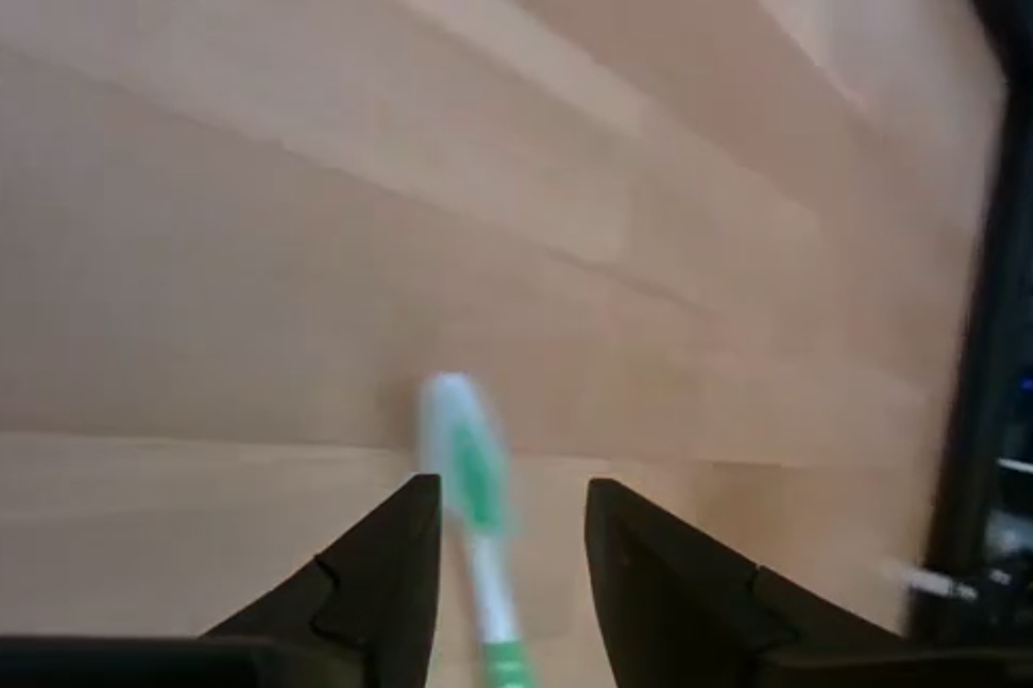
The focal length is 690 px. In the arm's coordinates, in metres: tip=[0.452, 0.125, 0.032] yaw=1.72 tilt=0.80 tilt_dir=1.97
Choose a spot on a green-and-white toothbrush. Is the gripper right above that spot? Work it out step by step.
Green-and-white toothbrush: at (464, 451)
Where the gripper would land: (389, 467)
Error right in the picture ≈ 0.015 m
Error up in the picture ≈ 0.001 m
Picture right, in the arm's axes = (cos(yaw), sin(yaw)) = (cos(1.72), sin(1.72)) = (-0.149, 0.989)
Picture up, in the arm's axes = (-sin(yaw), cos(yaw)) = (-0.989, -0.149)
Move = error right × picture right + error up × picture up = 0.015 × (-0.149, 0.989) + 0.001 × (-0.989, -0.149) = (-0.003, 0.015) m
Target = tip + move = (0.452, 0.125) + (-0.003, 0.015) = (0.449, 0.140) m
Length of the move = √((-0.003)² + 0.015²) = 0.015 m
Lined up (within 0.02 m)? 0.015 < 0.02, so yes
